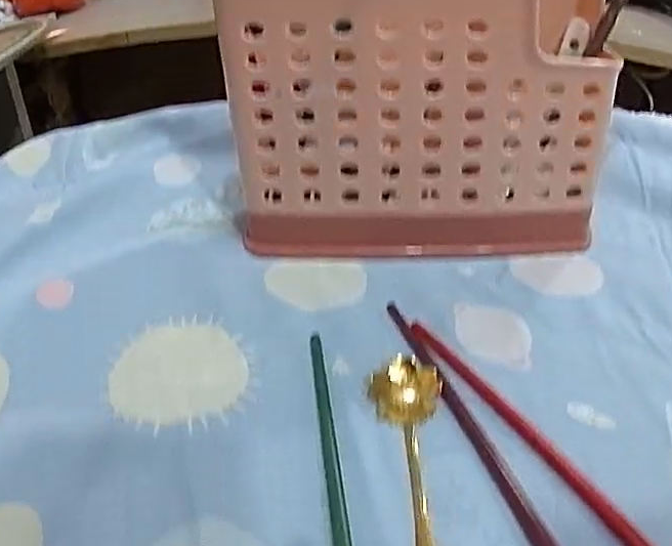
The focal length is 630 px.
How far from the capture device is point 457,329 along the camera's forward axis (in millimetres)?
274

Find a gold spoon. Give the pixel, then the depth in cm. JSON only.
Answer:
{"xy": [413, 449], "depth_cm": 22.4}

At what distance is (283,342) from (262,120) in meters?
0.103

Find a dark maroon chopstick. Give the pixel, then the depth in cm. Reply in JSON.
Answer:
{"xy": [520, 507], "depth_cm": 20.0}

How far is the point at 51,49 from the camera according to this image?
603 millimetres

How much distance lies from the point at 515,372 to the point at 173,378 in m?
0.142

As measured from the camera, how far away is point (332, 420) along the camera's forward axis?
0.774ft

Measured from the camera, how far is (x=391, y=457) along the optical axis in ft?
0.728

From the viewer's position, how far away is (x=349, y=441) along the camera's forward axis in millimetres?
228

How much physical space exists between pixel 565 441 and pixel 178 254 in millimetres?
209

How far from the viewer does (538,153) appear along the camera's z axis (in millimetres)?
288

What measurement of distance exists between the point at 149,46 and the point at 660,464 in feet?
2.294

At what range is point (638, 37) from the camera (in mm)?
597

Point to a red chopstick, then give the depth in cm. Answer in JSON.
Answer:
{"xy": [626, 532], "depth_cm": 18.9}

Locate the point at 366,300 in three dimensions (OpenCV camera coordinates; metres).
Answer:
(0.014, 0.013, 0.290)

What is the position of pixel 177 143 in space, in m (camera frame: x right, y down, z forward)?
(-0.101, -0.088, 0.401)

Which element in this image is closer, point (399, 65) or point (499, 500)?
point (499, 500)

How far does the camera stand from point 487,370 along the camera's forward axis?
254 mm

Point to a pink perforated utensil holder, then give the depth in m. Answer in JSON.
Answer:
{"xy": [408, 110], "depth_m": 0.274}

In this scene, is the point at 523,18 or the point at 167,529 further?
the point at 523,18

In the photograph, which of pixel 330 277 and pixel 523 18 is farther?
pixel 330 277
